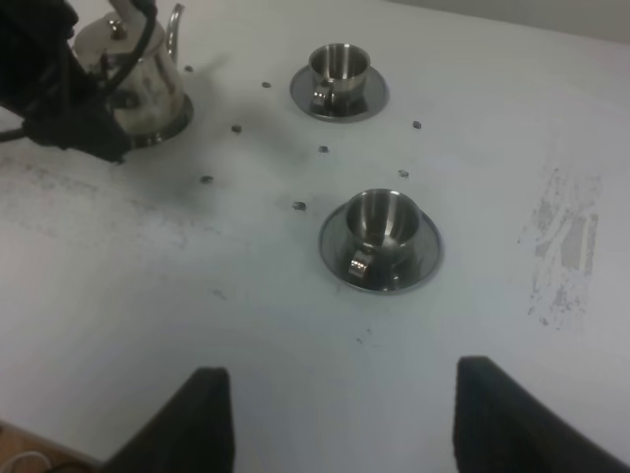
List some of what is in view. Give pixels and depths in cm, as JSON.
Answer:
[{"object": "stainless steel teapot", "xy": [153, 99], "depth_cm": 51.5}]

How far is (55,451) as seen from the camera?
1.218 feet

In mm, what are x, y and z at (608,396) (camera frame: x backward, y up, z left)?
(-383, -100, -189)

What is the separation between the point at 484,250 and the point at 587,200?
0.355ft

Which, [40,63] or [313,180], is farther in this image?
[313,180]

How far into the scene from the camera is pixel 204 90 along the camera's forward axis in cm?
60.5

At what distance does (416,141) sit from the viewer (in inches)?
21.71

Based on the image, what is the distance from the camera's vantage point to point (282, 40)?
0.665m

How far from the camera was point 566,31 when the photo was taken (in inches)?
26.53

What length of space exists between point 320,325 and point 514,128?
0.285 m

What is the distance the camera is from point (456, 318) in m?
0.423

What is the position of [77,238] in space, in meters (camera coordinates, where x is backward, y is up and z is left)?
(-0.477, 0.001, 0.188)

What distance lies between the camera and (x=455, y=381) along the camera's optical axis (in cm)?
39.1

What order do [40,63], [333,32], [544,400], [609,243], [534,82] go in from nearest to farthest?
[40,63] < [544,400] < [609,243] < [534,82] < [333,32]

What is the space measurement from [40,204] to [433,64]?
16.16 inches

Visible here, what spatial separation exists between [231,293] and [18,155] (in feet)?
0.848

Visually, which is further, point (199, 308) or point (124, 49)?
point (124, 49)

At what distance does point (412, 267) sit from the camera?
1.453ft
